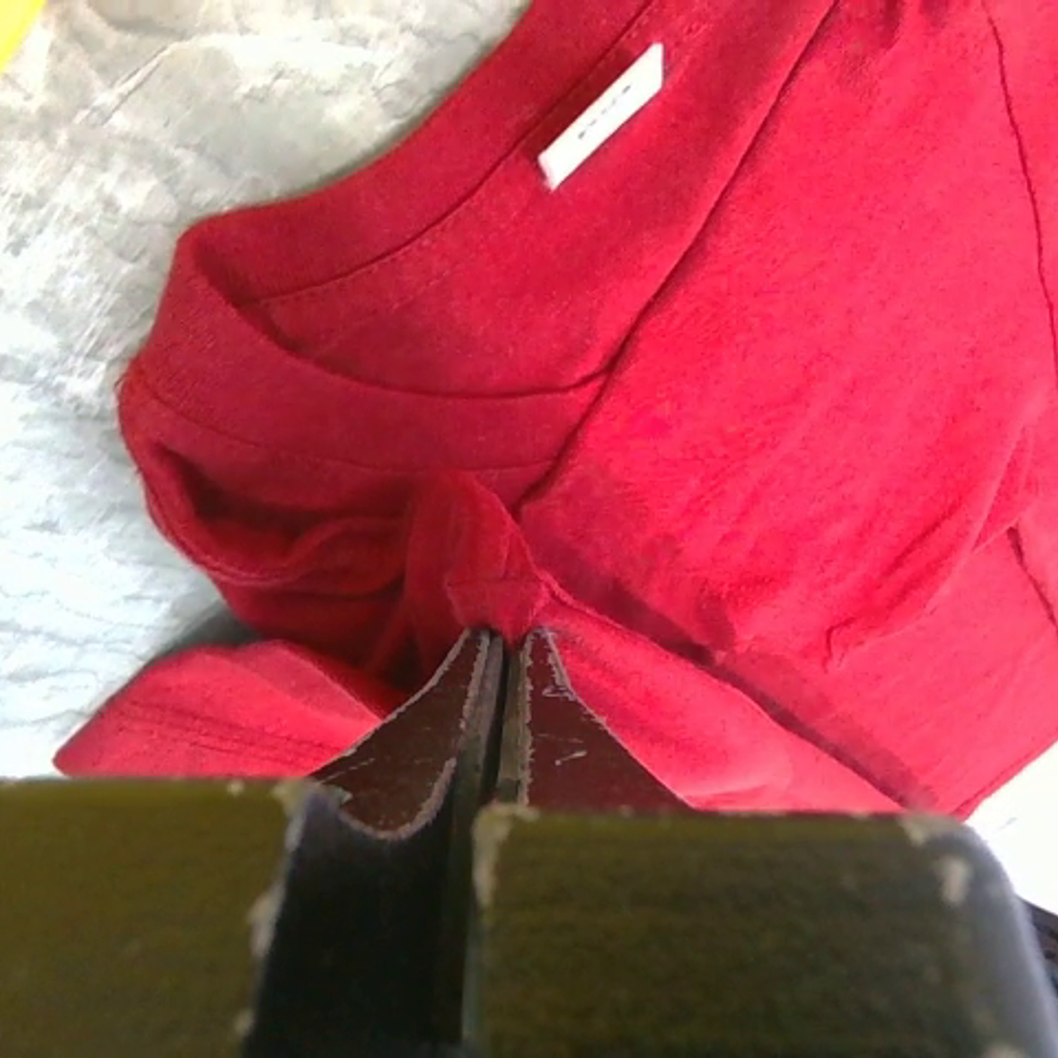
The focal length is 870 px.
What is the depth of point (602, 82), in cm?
15.3
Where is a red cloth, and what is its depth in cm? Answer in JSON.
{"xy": [799, 408], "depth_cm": 23.7}
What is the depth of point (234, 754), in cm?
20.3
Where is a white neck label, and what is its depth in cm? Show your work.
Location: (642, 82)
Opposite edges: (545, 175), (662, 61)
Apparent span = √((662 - 545)² + (175 - 61)²) = 163 px
Real span ≈ 2.7 cm
Distance from the camera = focal length × real span / apparent span = 870 × 2.7 / 163 = 14.4 cm
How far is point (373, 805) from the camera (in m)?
0.072
